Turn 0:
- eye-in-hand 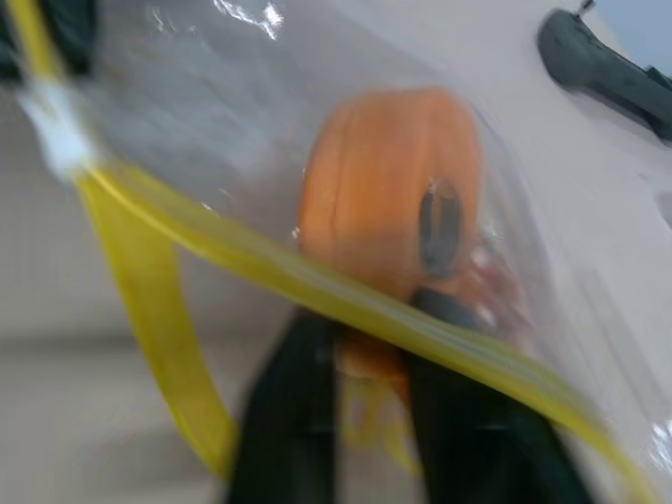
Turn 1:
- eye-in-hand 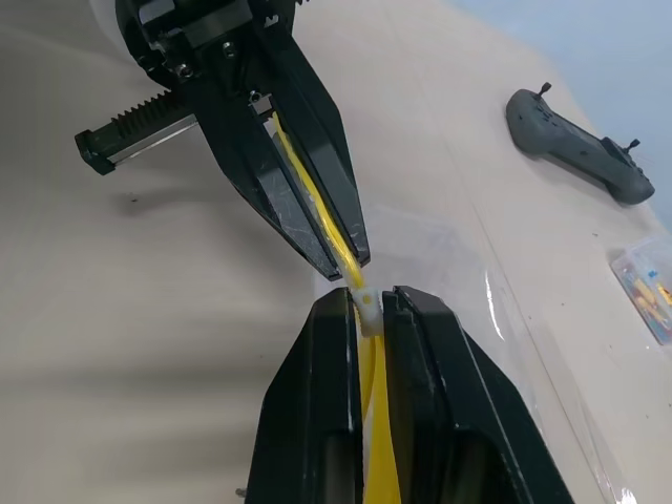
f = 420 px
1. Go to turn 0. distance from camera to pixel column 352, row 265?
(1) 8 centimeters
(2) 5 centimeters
(1)
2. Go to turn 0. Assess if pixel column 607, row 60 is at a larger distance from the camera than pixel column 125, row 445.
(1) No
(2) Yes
(2)
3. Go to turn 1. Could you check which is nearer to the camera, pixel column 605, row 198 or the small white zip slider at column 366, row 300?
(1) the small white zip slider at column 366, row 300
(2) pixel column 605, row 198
(1)
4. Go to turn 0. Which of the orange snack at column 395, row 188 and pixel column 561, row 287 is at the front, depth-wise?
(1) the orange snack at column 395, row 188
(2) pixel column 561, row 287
(1)
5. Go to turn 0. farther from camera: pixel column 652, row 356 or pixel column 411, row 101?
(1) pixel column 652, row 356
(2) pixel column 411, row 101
(1)
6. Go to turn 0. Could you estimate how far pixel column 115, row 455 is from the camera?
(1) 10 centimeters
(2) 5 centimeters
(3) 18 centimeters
(1)
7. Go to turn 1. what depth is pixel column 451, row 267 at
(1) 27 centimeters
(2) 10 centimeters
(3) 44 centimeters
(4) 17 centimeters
(1)
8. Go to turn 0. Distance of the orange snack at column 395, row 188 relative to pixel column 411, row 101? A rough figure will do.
3 centimeters
